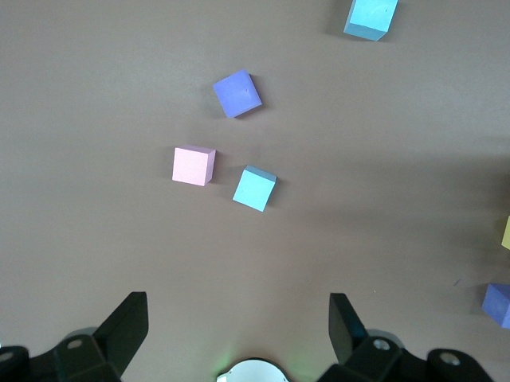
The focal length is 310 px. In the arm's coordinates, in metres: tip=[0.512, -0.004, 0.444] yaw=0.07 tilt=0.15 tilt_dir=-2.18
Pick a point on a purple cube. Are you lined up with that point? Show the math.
Purple cube: at (237, 93)
Where the gripper would land: (273, 183)
Error right in the picture: about -0.057 m
Error up in the picture: about 0.154 m
Picture right, in the arm's axes = (cos(yaw), sin(yaw)) = (cos(0.07), sin(0.07)) = (0.998, 0.070)
Picture up, in the arm's axes = (-sin(yaw), cos(yaw)) = (-0.070, 0.998)
Move = error right * picture right + error up * picture up = -0.057 * (0.998, 0.070) + 0.154 * (-0.070, 0.998) = (-0.068, 0.150) m
New position = tip + move = (0.512, -0.004) + (-0.068, 0.150) = (0.444, 0.146) m
Length of the move = sqrt((-0.068)^2 + 0.150^2) = 0.165 m
Lined up (within 0.02 m)? 0.165 >= 0.02, so no
